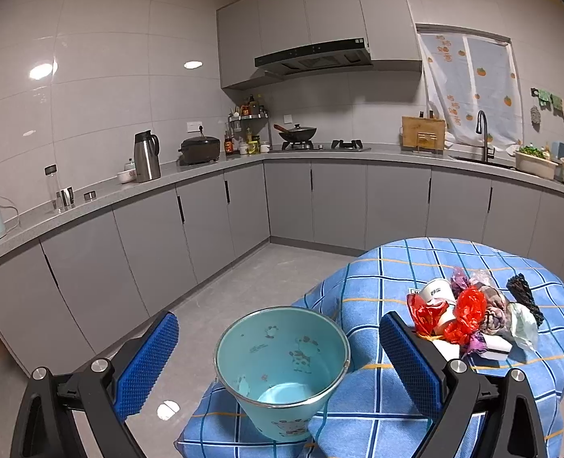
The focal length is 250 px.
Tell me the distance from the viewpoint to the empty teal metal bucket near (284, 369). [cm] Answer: ~50.2 cm
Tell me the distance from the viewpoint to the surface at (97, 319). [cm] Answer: ~90.4 cm
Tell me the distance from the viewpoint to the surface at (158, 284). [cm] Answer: ~124.2 cm
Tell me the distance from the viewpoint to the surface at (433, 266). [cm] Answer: ~52.2 cm
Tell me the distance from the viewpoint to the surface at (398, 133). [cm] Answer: ~182.4 cm
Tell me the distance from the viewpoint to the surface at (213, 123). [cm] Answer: ~212.7 cm
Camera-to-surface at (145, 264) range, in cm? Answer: ~114.8 cm
